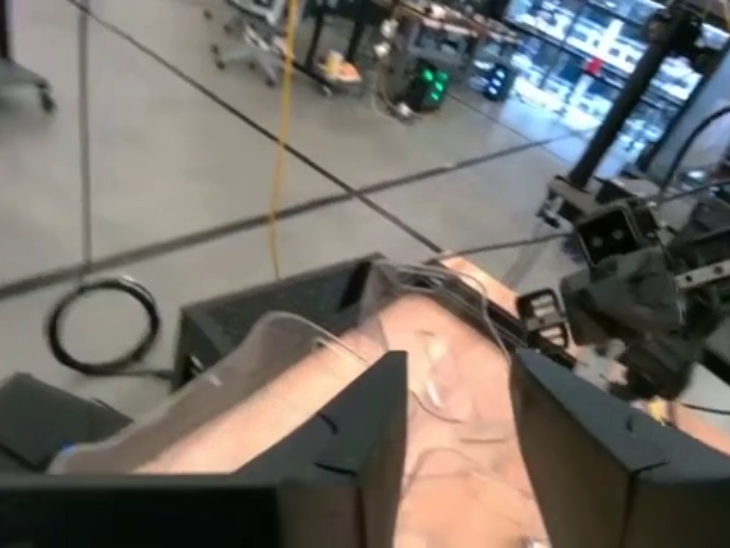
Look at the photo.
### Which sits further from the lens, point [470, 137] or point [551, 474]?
point [470, 137]

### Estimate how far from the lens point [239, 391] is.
Around 51.8 centimeters.

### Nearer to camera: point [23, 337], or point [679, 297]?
It looks like point [679, 297] is nearer.

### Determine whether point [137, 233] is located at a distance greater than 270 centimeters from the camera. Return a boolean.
False

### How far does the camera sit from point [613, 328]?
About 36.4 centimeters from the camera.

